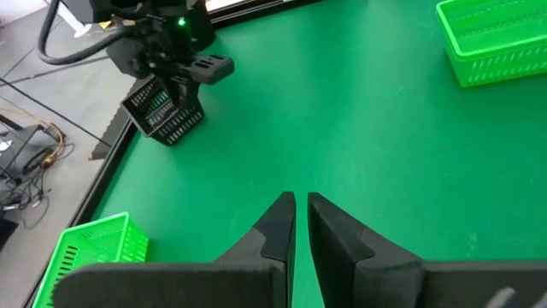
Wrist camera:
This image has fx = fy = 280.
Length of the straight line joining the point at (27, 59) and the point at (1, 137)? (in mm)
Approx. 2072 millimetres

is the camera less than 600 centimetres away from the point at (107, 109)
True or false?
True

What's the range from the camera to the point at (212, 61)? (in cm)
Approx. 37.8 centimetres

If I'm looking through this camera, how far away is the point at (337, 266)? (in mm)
Approx. 71 millimetres

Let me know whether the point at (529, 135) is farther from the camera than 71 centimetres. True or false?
False

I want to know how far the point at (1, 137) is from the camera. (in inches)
Approx. 105.8 inches

